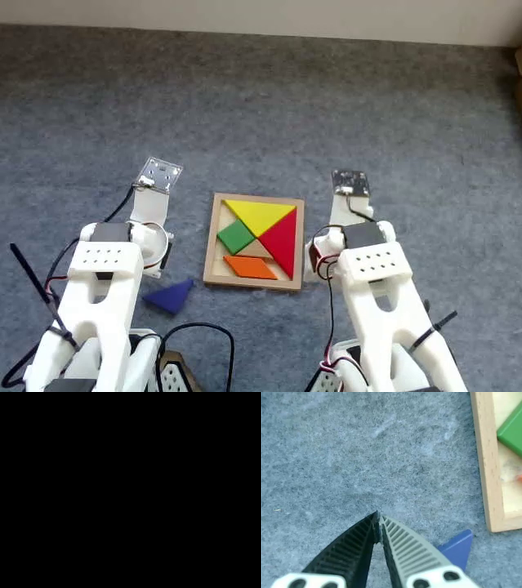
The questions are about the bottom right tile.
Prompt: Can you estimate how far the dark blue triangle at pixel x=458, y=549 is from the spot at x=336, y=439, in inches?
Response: About 4.4in.

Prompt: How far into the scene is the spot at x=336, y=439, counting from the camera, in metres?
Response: About 0.133m.

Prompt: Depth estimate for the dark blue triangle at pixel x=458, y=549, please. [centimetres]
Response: About 13.5cm.

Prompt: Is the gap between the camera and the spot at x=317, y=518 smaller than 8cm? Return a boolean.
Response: False

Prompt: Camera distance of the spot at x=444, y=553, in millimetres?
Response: About 136mm.

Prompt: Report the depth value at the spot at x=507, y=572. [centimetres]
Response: About 14.6cm.

